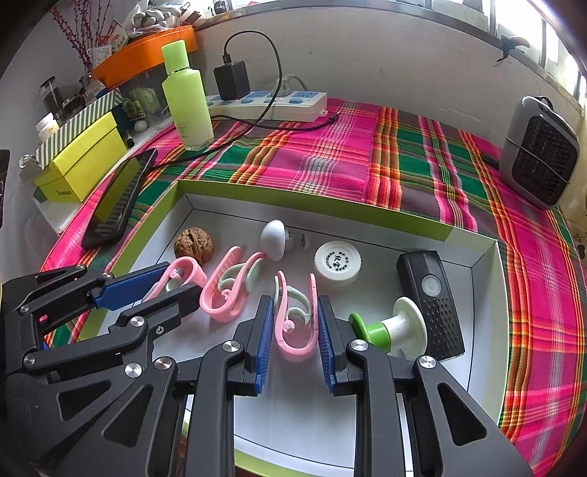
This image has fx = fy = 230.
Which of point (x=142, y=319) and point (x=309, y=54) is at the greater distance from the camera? point (x=309, y=54)
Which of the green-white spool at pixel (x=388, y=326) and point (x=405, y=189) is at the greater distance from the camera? point (x=405, y=189)
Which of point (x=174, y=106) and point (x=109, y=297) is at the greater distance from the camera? point (x=174, y=106)
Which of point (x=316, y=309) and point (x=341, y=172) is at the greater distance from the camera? point (x=341, y=172)
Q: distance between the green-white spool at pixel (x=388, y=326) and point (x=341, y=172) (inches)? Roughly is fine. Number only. 6
